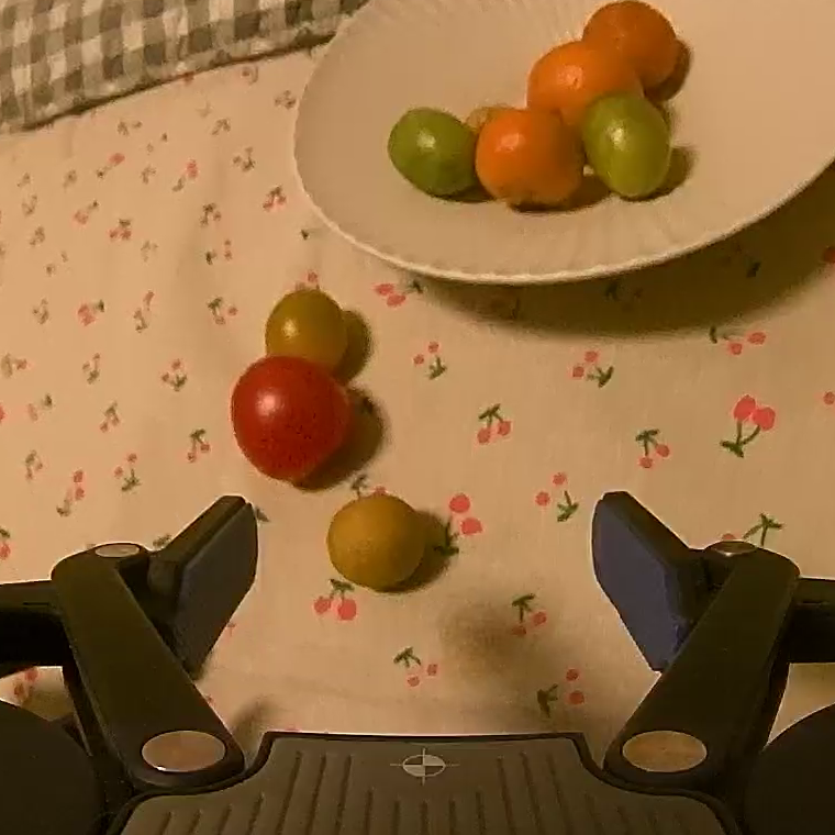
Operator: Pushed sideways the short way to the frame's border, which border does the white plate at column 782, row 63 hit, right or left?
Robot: right
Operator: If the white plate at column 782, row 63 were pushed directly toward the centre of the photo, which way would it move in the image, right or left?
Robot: left
